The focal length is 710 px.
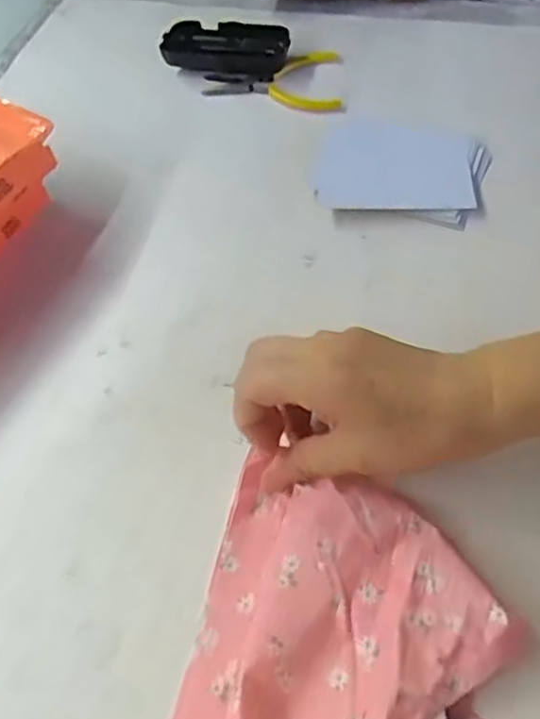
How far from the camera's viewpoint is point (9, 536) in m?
0.405

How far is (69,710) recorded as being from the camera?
0.360 m

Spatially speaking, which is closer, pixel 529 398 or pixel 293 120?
pixel 529 398

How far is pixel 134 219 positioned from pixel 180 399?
6.74 inches

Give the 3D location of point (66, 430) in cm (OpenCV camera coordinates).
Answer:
(-11.4, 3.8, 43.5)

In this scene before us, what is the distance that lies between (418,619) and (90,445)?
20.3cm

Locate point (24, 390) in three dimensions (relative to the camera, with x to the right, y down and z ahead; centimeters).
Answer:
(-14.4, 1.5, 45.6)

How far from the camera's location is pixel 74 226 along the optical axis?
21.28 inches

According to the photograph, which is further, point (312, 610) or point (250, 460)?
point (250, 460)

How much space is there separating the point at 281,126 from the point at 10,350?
267mm

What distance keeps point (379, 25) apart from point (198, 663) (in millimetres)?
553

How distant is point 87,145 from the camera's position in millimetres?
591

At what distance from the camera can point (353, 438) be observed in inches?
13.70

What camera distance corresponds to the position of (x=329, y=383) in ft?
1.124

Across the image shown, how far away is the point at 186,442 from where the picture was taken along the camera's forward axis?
0.422m

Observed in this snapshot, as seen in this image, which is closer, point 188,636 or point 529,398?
point 529,398

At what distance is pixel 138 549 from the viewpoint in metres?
0.396

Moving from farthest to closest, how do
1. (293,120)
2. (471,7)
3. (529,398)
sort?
(471,7), (293,120), (529,398)

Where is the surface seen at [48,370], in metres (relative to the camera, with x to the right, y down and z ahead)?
(-0.133, 0.004, 0.463)

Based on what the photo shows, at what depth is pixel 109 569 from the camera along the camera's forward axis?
391 millimetres

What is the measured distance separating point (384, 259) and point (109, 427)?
0.672 ft

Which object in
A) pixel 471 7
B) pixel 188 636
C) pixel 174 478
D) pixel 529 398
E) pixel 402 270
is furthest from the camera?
pixel 471 7

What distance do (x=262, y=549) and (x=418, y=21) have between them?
503mm
